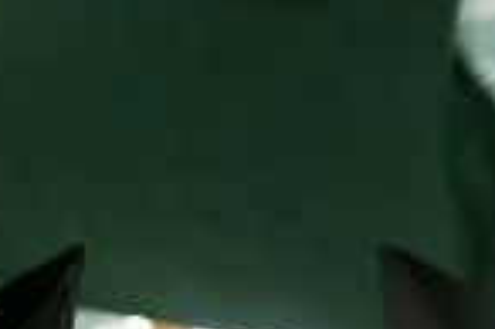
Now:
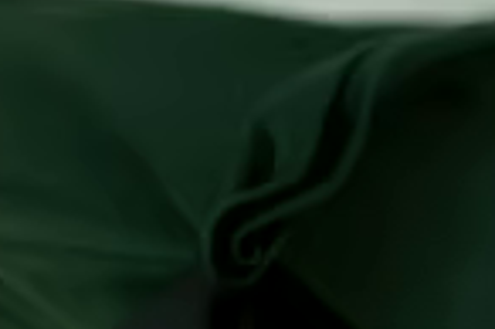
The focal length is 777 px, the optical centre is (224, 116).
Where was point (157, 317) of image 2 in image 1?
on the gripper
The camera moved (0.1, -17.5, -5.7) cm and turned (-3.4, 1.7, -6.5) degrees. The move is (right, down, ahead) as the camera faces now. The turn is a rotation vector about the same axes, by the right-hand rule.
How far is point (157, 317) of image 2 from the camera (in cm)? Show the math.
Same point in image 1: it moves with the camera, so can't triangulate
Depth by eye ≈ 14.9 cm
